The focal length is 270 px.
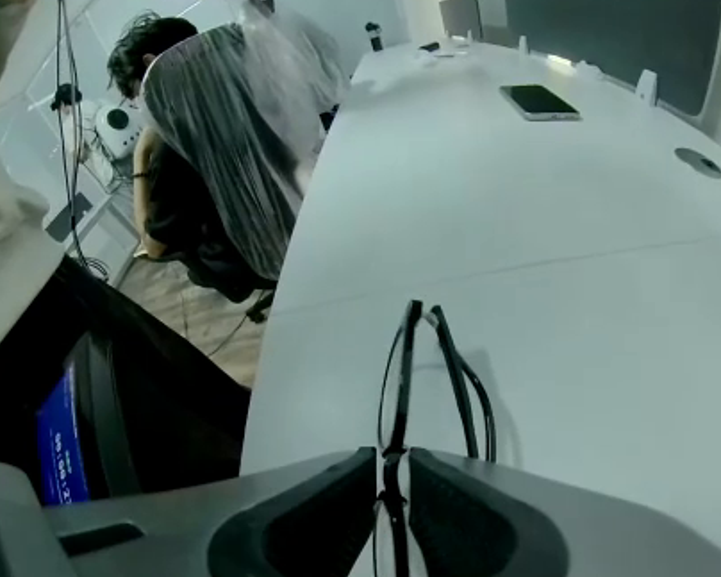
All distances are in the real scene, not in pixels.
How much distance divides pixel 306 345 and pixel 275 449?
0.072 metres

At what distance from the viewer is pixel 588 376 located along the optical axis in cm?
11.0

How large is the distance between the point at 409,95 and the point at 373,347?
55.9 centimetres

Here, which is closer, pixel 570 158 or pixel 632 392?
pixel 632 392

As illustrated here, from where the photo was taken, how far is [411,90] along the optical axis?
52.7cm

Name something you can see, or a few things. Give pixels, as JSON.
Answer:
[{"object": "white curved table", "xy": [654, 270]}]

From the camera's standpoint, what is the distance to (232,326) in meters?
1.465

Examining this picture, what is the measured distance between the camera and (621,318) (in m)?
0.119

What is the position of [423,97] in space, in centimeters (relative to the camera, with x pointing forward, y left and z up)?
(46.6, -11.5, 37.6)

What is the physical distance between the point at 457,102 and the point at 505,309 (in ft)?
1.389

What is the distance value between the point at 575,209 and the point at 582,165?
84mm

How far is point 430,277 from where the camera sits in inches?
7.37

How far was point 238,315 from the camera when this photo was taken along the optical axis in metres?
1.504

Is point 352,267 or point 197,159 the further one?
point 197,159

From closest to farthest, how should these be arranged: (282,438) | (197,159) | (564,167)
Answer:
(282,438) < (564,167) < (197,159)

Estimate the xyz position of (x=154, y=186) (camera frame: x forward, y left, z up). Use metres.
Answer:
(0.523, 0.461, 0.235)

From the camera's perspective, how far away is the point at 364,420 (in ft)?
0.458

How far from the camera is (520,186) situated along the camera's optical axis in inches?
8.61
